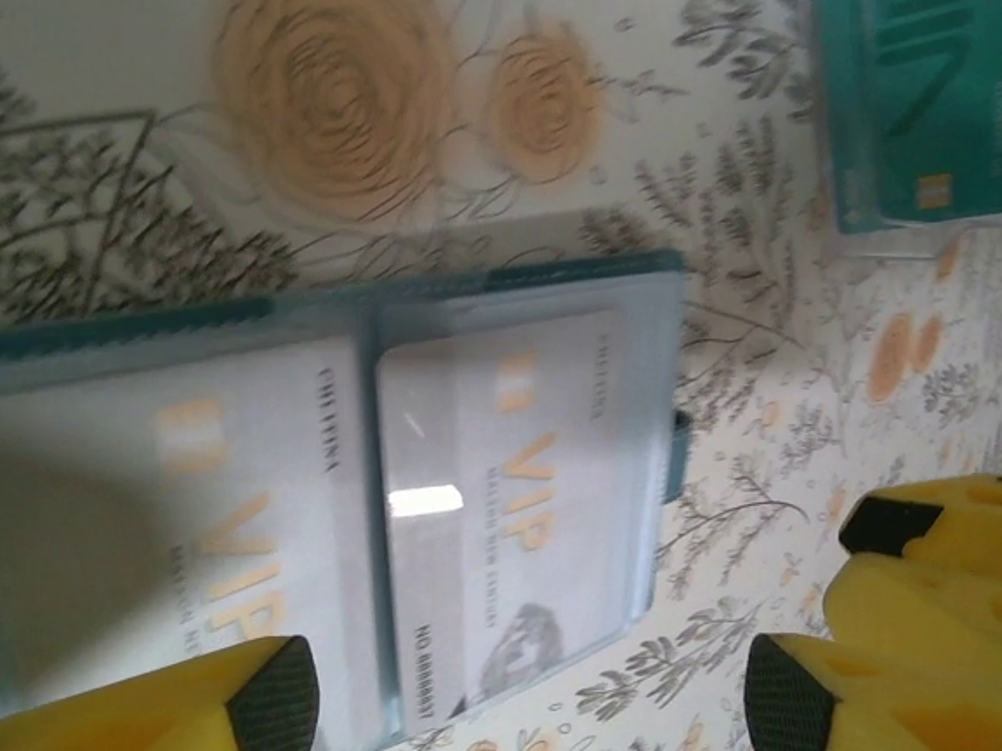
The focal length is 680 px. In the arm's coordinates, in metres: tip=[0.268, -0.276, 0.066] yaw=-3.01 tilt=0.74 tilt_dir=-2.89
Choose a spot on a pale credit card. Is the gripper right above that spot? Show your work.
Pale credit card: pixel (502, 459)
Spot straight below the gripper: (375, 549)
Error right in the picture ≈ 0.028 m
Error up in the picture ≈ 0.009 m
Picture right, in the arm's axes = (cos(yaw), sin(yaw)) = (cos(-3.01), sin(-3.01)) = (-0.991, -0.131)
Picture up, in the arm's axes = (-sin(yaw), cos(yaw)) = (0.131, -0.991)
Move = error right * picture right + error up * picture up = 0.028 * (-0.991, -0.131) + 0.009 * (0.131, -0.991) = (-0.027, -0.013) m
New position = tip + move = (0.268, -0.276) + (-0.027, -0.013) = (0.241, -0.289) m
Length of the move = sqrt((-0.027)^2 + (-0.013)^2) = 0.030 m
Lined up (within 0.02 m)? 0.030 >= 0.02, so no
